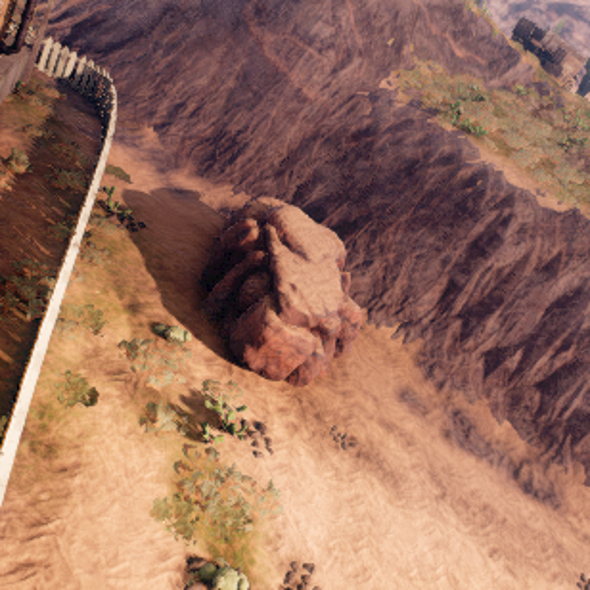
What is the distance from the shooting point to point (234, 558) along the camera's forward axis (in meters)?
7.78

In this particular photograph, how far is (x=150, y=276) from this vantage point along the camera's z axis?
12258 mm

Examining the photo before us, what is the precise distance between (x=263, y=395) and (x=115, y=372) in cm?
261

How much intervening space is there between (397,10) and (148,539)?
1859cm

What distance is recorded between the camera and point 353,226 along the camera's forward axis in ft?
54.0

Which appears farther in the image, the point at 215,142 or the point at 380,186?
the point at 215,142

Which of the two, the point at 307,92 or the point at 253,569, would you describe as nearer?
the point at 253,569

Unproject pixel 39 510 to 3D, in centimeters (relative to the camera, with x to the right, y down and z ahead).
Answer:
(-287, 245, 716)

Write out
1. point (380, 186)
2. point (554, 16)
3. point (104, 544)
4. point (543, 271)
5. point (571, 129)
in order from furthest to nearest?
1. point (554, 16)
2. point (571, 129)
3. point (380, 186)
4. point (543, 271)
5. point (104, 544)

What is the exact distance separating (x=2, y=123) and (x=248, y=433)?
964cm

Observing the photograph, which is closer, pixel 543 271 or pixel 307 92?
pixel 543 271

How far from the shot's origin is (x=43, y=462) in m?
7.67

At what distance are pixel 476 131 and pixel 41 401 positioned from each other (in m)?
14.1

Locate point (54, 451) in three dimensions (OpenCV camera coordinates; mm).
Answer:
(-2960, 1953, 7861)

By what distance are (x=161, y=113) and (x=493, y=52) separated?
1272 cm

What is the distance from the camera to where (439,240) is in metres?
15.7

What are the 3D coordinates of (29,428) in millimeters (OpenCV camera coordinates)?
(-3309, 1687, 7985)

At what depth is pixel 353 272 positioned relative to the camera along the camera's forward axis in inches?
619

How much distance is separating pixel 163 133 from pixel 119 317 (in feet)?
30.6

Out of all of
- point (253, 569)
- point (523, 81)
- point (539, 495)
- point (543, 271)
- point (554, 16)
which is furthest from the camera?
point (554, 16)

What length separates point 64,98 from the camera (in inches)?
687

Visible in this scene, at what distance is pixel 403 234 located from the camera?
52.6 ft

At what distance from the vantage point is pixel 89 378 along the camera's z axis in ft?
30.1
